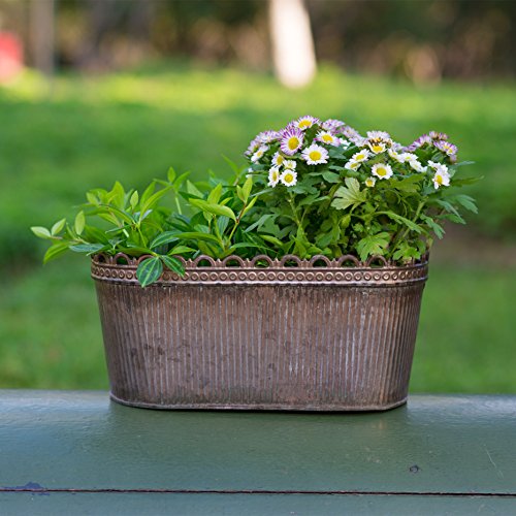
> how far away is the green leaf @ (214, 208) from the ribbed metal pot @ (259, 332)
Reply in plain English.
distance from the ribbed metal pot @ (259, 332) to the green leaf @ (214, 208) is roughly 0.12 metres
> Checking: how far is the green leaf @ (214, 208) from my camera right now? Reply in plain English.
The green leaf @ (214, 208) lies at roughly 1.25 metres from the camera.
> Say the depth of the scalloped rim detail. Reply in plain English.
In this image, the depth of the scalloped rim detail is roughly 1.23 metres.
> Kindly provide the distance between pixel (200, 386) and pixel (254, 156). Reply in plain English.
Straight-line distance, pixel (200, 386) to pixel (254, 156): 0.22 metres.
> How far from the camera would you say the ribbed metal pot is? Reply in plain English.
The camera sees the ribbed metal pot at a depth of 1.25 metres.
